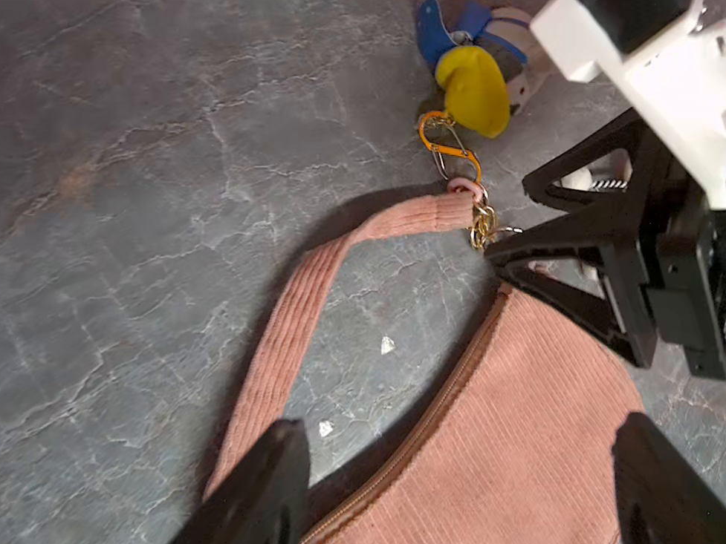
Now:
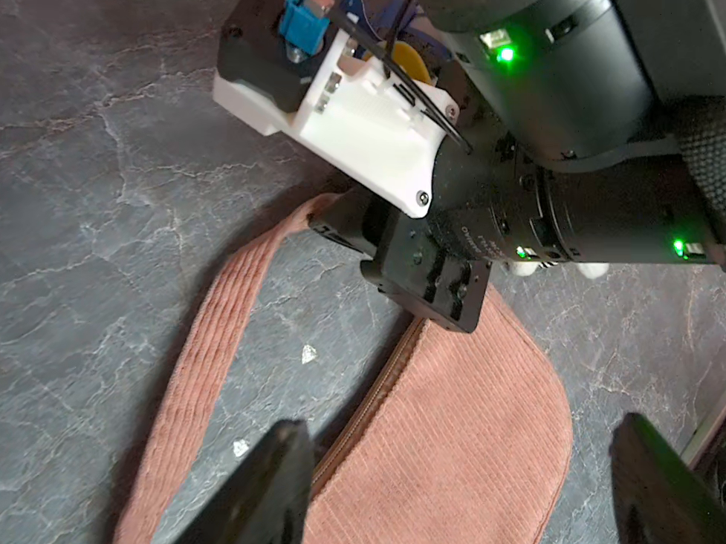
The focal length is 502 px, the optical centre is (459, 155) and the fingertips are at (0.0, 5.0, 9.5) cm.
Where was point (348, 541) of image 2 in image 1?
[423, 528]
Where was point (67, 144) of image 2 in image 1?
[181, 145]
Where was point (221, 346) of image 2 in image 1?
[296, 335]
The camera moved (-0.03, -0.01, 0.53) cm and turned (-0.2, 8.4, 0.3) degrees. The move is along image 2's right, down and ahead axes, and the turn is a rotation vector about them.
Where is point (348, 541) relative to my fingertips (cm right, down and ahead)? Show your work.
In image 1: (423, 528)
Lens distortion: small
Corrected for the turn = (423, 528) rotated by (0.2, -8.4, -0.3) degrees = (350, 534)
Shift in y = 534 - 541 = -7 px, too small to triangulate
Depth: about 23.9 cm
Right of the camera: about -5.3 cm
Down from the camera: about 17.3 cm
From the fingertips = (right, down, depth) - fingertips = (-5.3, 17.3, 23.9) - (0.0, 5.0, 9.5) = (-5.3, 12.3, 14.4) cm
Is that point where the fingertips would close? no
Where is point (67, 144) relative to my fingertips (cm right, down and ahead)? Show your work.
In image 1: (181, 145)
Lens distortion: small
Corrected for the turn = (181, 145) rotated by (0.2, -8.4, -0.3) degrees = (75, 144)
Shift in x = 75 - 67 = 8 px, too small to triangulate
Depth: about 22.1 cm
Right of the camera = (x - centre x) * depth / focal length = (67 - 459) * 22.1 / 502 = -17.3 cm
Down from the camera = (y - centre y) * depth / focal length = (144 - 155) * 22.1 / 502 = -0.5 cm
From the fingertips = (right, down, depth) - fingertips = (-17.3, -0.5, 22.1) - (0.0, 5.0, 9.5) = (-17.3, -5.5, 12.6) cm
Is that point where the fingertips would close? no
